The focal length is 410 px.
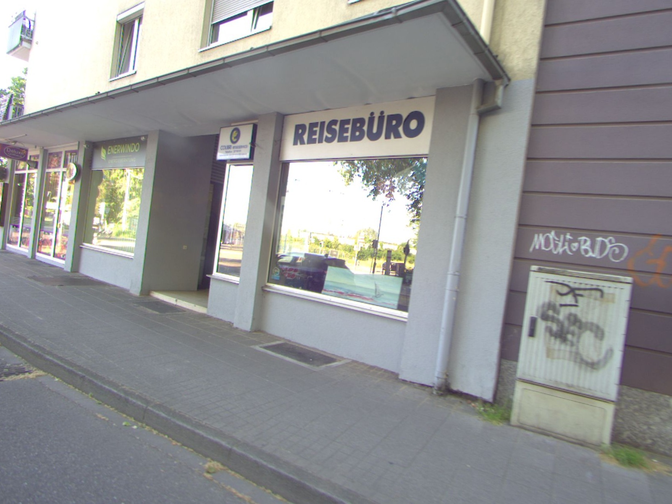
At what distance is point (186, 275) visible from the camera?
355 inches

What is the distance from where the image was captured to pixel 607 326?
325cm

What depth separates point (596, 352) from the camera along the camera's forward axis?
3265mm

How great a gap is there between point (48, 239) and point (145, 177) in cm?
569

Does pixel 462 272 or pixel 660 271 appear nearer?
pixel 660 271

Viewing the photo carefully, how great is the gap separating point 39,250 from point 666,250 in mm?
14648

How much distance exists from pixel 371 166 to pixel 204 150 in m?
4.41

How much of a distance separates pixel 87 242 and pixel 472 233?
33.2 ft

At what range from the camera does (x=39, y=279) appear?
9027 millimetres

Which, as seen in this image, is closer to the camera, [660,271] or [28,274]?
[660,271]

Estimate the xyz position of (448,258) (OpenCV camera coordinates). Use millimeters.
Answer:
(1189, 71, 4311)

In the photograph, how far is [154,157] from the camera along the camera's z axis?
8.35 m

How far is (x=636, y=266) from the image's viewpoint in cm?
345

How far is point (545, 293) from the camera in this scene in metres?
3.49

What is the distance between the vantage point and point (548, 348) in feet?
11.3

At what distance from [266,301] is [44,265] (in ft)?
29.2

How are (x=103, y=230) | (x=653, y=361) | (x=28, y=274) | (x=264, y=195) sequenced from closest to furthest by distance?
(x=653, y=361) < (x=264, y=195) < (x=28, y=274) < (x=103, y=230)

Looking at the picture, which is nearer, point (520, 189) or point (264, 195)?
point (520, 189)

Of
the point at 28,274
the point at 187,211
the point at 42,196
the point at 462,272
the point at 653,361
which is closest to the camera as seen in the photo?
the point at 653,361

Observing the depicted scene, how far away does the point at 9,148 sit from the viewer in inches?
476

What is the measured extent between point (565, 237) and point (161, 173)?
7.39 metres

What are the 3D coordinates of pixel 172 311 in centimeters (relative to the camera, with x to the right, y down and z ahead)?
(-280, 100, 728)

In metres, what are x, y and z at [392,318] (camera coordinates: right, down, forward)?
(0.67, 0.75, 4.78)
